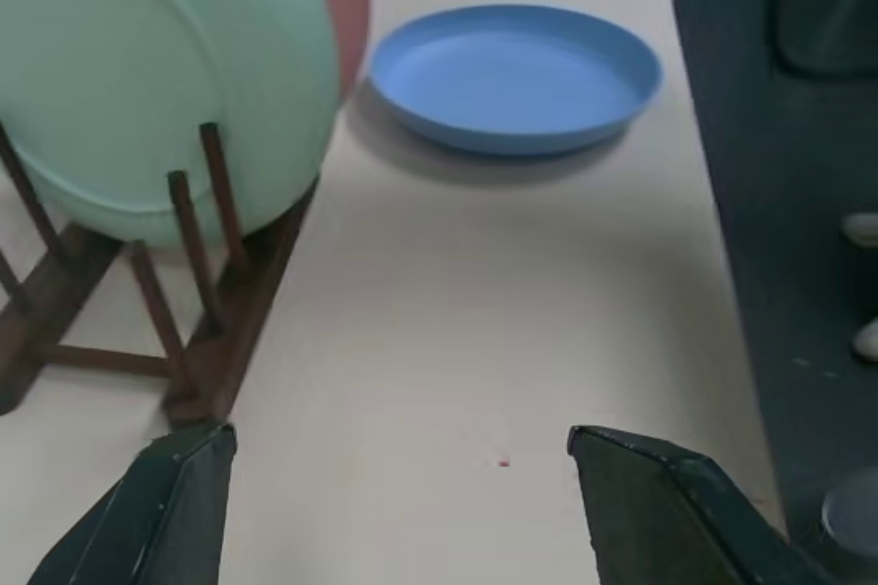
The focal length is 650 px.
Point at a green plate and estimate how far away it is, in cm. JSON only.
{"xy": [101, 84], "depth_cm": 25.1}
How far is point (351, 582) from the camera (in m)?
0.23
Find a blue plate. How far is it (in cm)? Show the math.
Pixel: (503, 79)
Edges: (372, 80), (660, 80)
Size in pixels = 660 − 372 = 288 px
True size ≈ 18.6 cm
Depth = focal length × true size / size in pixels = 650 × 18.6 / 288 = 42.0 cm
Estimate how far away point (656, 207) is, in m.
0.36
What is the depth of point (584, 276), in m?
0.33
